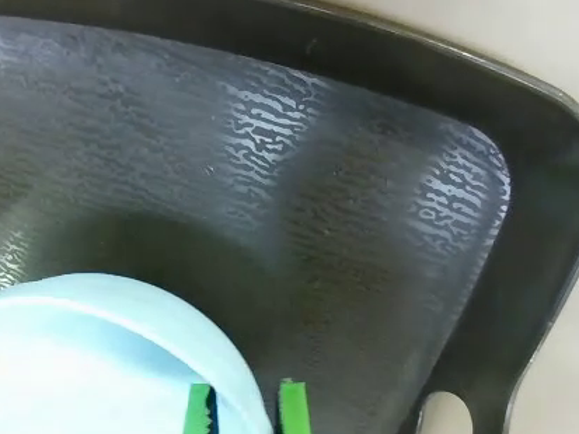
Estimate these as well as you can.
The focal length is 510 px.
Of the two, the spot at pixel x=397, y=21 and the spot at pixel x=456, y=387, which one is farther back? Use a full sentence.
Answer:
Between the spot at pixel x=397, y=21 and the spot at pixel x=456, y=387, the greater distance from the camera belongs to the spot at pixel x=456, y=387.
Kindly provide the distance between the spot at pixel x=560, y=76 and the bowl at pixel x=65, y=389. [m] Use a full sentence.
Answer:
Taking depth into account, the spot at pixel x=560, y=76 and the bowl at pixel x=65, y=389 are 0.191 m apart.
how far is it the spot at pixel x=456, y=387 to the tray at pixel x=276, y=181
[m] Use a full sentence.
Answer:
A straight line from the spot at pixel x=456, y=387 to the tray at pixel x=276, y=181 would be 0.090 m long.
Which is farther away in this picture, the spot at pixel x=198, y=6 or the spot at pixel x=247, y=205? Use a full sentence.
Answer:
Comparing how far the spot at pixel x=198, y=6 and the spot at pixel x=247, y=205 are from the camera, the farther is the spot at pixel x=247, y=205.
